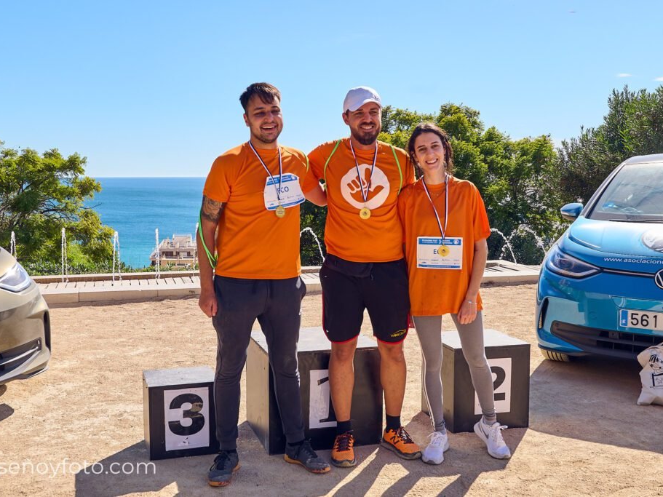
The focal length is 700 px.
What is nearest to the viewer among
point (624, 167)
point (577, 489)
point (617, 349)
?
point (577, 489)

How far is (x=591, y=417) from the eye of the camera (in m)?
4.65

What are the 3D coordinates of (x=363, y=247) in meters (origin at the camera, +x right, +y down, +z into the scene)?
(0.17, -0.01, 3.77)

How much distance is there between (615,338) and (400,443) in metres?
1.95

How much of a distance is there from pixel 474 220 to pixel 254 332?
1634mm

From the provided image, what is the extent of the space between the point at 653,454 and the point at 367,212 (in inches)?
85.9

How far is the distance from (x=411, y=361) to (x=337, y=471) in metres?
2.40

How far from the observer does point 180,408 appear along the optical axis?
155 inches

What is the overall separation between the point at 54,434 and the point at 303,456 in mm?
1670

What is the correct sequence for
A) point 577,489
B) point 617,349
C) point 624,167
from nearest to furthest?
point 577,489 → point 617,349 → point 624,167

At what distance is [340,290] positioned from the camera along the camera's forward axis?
12.5 ft

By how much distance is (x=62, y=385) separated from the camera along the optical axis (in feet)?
17.6

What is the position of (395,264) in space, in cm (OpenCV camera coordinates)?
(35, 9, 384)

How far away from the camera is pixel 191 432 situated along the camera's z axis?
156 inches

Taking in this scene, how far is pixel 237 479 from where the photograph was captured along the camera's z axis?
144 inches

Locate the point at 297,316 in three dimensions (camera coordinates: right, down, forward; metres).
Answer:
(-0.19, 0.37, 3.77)

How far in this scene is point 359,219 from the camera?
3784 millimetres

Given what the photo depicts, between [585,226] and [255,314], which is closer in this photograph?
[255,314]

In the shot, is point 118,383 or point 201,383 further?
point 118,383

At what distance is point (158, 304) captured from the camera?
8.60 meters

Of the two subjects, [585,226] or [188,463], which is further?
[585,226]

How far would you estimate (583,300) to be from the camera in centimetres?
503

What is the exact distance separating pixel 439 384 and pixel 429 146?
4.48 feet
